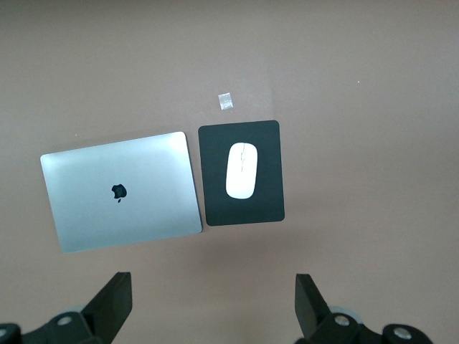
If I add a logo on one half, which half makes it overlap the laptop, right or left? Left.
If the camera had to dodge the laptop, which way should it dodge, right or left? Right.
When carrying the laptop past obstacles, does the arm need more clearance than with the mouse? Yes.
Is the arm more likely to bump nearby things while moving the mouse than while moving the laptop? No.
